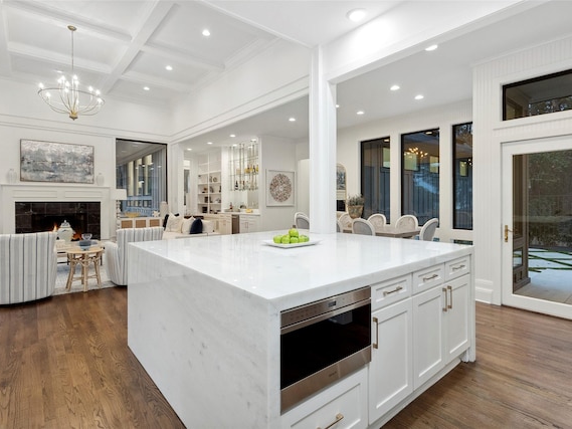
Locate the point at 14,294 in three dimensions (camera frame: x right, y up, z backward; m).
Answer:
(-3.22, -0.96, -3.82)

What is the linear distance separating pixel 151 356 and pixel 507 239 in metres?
4.03

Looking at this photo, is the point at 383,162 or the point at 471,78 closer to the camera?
the point at 471,78

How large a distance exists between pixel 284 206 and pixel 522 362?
656 centimetres

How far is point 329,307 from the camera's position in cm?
142

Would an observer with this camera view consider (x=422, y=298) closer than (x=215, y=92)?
Yes

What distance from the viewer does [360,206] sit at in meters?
6.94

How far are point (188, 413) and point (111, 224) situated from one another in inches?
310

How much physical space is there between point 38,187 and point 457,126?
9.00 meters

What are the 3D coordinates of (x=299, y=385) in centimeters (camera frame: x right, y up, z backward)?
(5, -68, -130)

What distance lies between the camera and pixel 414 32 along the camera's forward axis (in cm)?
294

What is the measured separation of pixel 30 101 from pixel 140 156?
284 cm

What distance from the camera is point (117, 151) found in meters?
8.75

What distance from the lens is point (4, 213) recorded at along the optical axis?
23.0 ft

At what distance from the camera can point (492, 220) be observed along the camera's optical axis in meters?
4.05

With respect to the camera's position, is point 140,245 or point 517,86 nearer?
point 140,245

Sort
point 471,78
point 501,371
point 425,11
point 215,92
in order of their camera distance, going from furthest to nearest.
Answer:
point 215,92, point 471,78, point 425,11, point 501,371

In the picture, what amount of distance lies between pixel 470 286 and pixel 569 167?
7.09ft

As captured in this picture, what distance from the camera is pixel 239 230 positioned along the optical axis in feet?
29.1

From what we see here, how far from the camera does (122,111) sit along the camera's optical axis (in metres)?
8.51

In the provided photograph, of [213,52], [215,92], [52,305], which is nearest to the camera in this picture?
[52,305]

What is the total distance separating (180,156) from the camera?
9115 millimetres

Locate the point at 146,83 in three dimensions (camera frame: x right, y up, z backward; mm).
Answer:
(-3146, 2937, -7278)
